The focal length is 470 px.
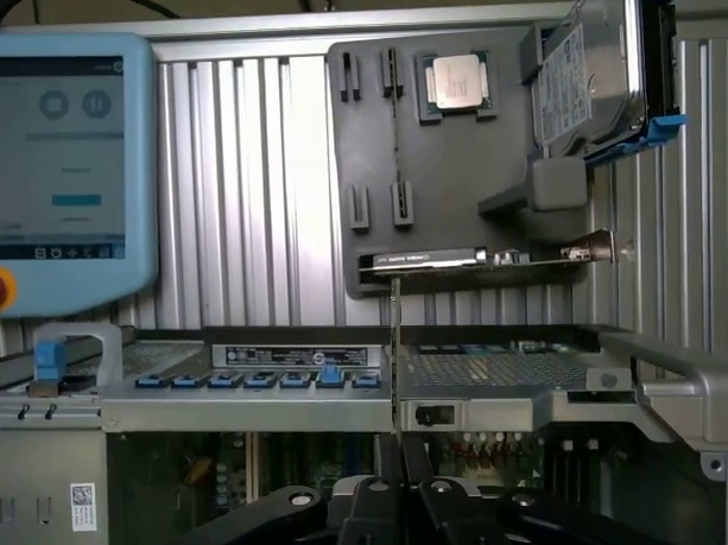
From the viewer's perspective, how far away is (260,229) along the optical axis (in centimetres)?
40.4

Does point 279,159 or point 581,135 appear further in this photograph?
point 279,159

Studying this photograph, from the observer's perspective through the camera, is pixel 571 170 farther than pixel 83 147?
No

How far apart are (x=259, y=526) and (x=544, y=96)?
0.37 metres

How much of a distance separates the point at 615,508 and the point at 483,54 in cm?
38.4

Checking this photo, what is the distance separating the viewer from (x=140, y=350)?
365 mm

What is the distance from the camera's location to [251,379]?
0.27 metres

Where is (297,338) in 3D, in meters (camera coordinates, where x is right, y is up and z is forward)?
(-0.056, -0.056, 0.392)

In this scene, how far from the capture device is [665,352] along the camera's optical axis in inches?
10.88

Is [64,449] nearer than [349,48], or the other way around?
[64,449]

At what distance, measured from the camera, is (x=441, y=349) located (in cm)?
36.9

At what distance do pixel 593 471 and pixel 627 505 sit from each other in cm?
3.5

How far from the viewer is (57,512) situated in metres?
0.24

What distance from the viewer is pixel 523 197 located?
0.937 feet

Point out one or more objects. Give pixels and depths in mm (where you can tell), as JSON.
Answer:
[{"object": "hard drive", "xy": [594, 73], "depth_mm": 289}, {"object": "ram", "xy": [394, 341]}, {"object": "teach pendant", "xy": [54, 160], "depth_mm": 373}, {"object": "processor", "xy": [457, 80], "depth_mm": 382}, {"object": "grey tray", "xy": [457, 184], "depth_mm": 397}]

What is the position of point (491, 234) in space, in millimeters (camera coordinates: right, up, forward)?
(108, 32, 398)

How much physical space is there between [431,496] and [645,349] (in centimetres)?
24.9

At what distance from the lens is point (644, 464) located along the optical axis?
33.0cm
